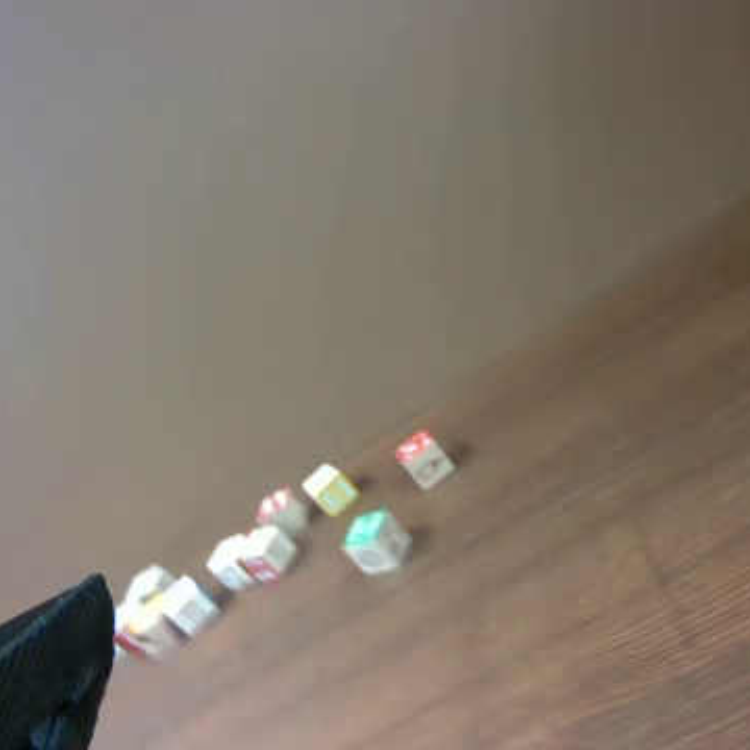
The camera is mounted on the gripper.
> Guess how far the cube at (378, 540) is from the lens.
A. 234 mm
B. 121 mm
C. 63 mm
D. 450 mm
D.
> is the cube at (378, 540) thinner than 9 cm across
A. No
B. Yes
B.
